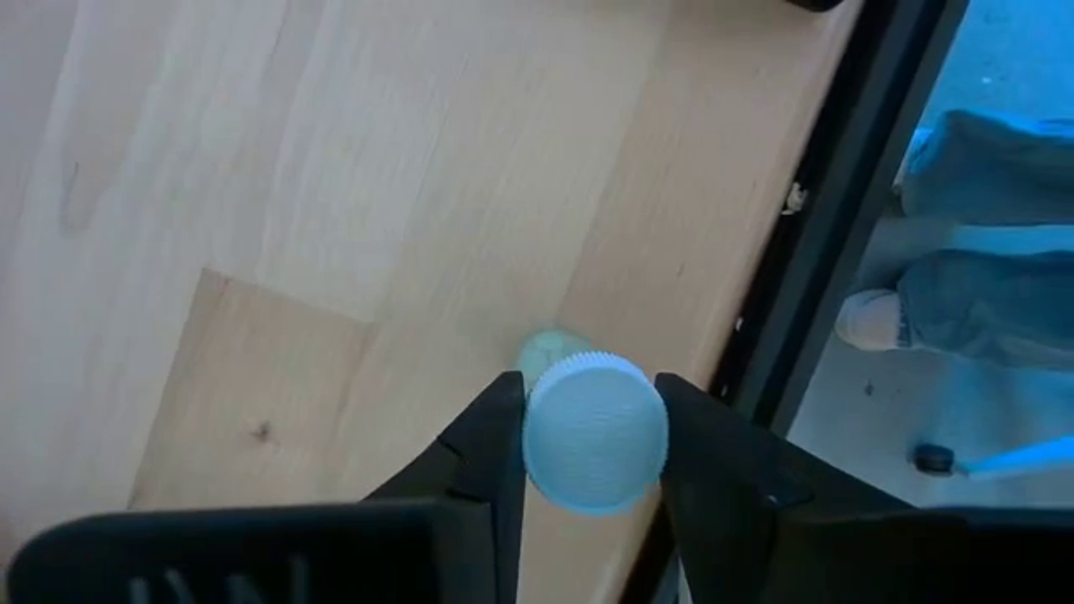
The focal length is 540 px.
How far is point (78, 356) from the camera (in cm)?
14.6
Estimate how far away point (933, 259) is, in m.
0.916
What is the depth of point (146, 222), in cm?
14.3
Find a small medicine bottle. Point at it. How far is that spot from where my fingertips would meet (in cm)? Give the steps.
Where the fingertips would meet: at (592, 401), depth ≈ 11.0 cm
Small medicine bottle: at (593, 430), depth ≈ 8.9 cm
Ahead = object depth - fingertip depth = 8.9 - 11.0 = -2.1 cm
Right of the fingertips ≈ -0.2 cm
Down from the fingertips ≈ 0.1 cm
Total distance = sqrt(ahead^2 + right^2 + down^2) = sqrt((-2.1)^2 + (-0.2)^2 + 0.1^2) = 2.1 cm
